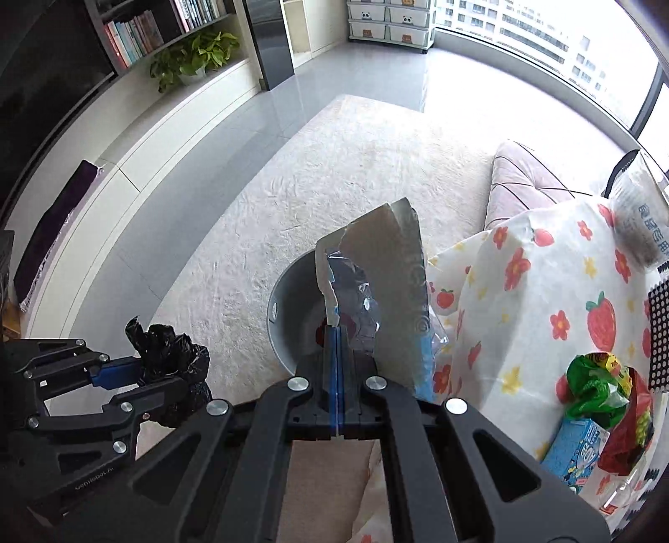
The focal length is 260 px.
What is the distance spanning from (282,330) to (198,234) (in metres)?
0.564

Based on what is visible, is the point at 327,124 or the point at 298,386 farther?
the point at 327,124

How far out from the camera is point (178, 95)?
0.873 meters

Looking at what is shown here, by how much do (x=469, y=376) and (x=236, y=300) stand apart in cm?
60.2

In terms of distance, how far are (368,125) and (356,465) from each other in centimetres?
114.8

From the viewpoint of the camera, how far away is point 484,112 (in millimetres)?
1008

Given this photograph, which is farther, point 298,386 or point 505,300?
point 505,300

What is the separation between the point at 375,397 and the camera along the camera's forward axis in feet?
0.235

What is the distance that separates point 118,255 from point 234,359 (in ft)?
2.438

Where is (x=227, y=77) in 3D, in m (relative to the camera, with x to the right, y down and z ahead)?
(-0.540, -0.966, 0.952)

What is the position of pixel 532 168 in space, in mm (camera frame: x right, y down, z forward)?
(715, -360, 669)

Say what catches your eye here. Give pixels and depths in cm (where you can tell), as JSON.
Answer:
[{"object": "bin", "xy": [284, 309], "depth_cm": 43.7}, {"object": "blue carton", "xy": [579, 453]}, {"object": "pink cushion", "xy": [527, 188], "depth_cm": 63.3}, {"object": "green wrapper", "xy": [594, 386]}, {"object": "torn grey cardboard blister pack", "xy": [393, 284], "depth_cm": 8.5}, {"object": "red bag", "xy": [631, 435]}]

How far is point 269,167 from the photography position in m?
0.874

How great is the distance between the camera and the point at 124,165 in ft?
2.416

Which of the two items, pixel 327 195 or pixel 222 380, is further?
pixel 327 195

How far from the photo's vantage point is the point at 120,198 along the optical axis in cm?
78.6

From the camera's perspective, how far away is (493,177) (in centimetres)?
71.0

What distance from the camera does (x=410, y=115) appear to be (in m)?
0.960
